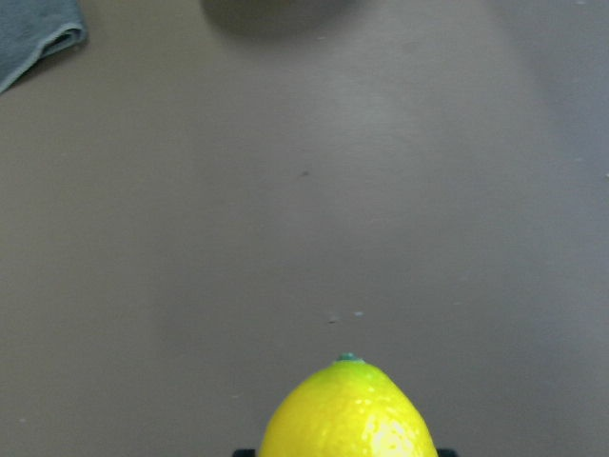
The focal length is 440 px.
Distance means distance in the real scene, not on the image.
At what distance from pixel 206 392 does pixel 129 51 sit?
0.26 metres

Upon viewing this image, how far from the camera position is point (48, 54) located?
34.8 centimetres

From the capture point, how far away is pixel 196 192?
298 mm

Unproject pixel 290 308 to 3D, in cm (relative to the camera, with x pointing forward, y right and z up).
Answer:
(26.7, -0.9, -5.0)

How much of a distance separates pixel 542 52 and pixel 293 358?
0.814 ft

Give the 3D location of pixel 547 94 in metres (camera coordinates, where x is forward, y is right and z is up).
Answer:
(0.274, 0.151, 0.083)

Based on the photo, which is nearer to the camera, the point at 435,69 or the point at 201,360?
the point at 201,360

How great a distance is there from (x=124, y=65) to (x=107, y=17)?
0.05 m

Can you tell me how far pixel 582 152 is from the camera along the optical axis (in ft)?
0.86

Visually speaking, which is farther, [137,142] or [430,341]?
[137,142]

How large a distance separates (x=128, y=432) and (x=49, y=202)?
17.0cm

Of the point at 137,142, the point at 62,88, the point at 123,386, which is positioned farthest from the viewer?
the point at 62,88

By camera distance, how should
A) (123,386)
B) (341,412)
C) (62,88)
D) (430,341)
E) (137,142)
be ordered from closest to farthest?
(341,412) < (430,341) < (123,386) < (137,142) < (62,88)

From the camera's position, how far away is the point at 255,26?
1.060ft

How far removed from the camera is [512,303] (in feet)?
0.81

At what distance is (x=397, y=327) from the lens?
25.4cm

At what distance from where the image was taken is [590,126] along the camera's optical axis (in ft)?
0.87

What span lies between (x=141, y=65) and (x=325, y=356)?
0.826 ft

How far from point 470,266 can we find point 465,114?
0.10m

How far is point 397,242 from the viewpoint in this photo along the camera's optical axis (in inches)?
10.48

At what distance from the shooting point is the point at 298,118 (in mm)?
298

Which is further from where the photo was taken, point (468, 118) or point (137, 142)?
point (137, 142)

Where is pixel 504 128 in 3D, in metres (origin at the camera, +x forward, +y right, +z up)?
(0.273, 0.124, 0.062)
